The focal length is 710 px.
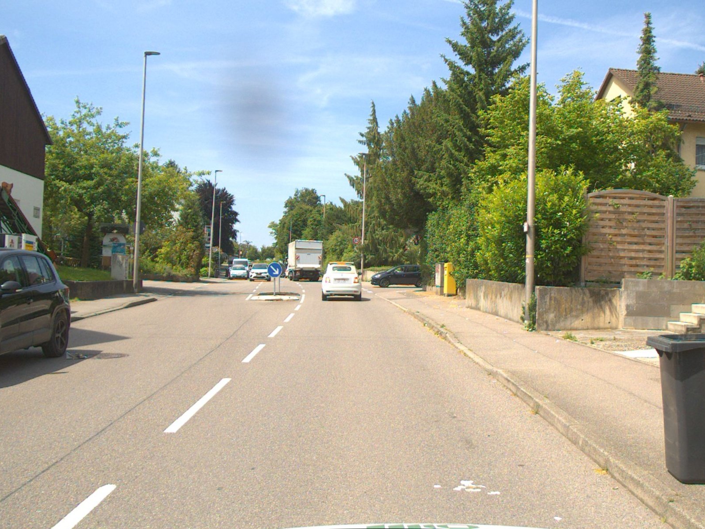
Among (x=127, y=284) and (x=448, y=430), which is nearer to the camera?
(x=448, y=430)

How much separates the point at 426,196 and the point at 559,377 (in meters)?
24.0

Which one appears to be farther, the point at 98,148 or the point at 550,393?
the point at 98,148

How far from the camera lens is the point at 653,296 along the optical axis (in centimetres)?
1409

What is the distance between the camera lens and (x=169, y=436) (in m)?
6.26

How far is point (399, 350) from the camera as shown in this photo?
1235 centimetres

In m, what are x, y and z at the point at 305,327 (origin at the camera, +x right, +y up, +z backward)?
(-1.11, -1.41, -16.76)

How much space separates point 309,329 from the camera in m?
16.1

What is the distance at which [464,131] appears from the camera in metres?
28.7

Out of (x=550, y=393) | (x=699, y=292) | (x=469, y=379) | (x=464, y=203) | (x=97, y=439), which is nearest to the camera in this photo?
(x=97, y=439)

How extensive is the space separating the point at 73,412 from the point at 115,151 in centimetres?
2815

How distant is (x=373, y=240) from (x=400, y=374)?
4992 cm

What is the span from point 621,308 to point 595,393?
7.82 m

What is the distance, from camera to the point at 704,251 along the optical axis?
49.2ft

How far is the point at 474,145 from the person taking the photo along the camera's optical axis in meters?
29.2

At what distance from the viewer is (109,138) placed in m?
33.3

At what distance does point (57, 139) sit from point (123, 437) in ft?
95.6

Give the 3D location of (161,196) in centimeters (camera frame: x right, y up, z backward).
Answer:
(-902, 306, -3412)

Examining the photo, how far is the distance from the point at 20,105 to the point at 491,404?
25.7 meters

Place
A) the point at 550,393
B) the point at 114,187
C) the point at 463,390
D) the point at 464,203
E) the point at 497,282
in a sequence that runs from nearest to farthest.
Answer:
the point at 550,393
the point at 463,390
the point at 497,282
the point at 464,203
the point at 114,187

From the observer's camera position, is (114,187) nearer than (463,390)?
No

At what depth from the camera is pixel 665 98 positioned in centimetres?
3077

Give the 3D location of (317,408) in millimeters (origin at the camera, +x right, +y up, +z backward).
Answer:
(-363, -1429, -7422)
